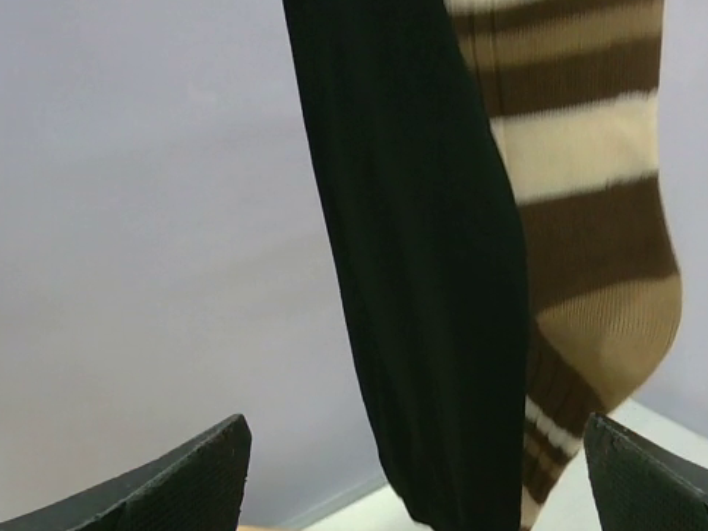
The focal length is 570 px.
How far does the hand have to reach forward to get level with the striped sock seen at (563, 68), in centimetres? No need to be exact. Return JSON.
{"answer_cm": 8}
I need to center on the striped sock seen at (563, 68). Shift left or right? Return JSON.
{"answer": "right"}
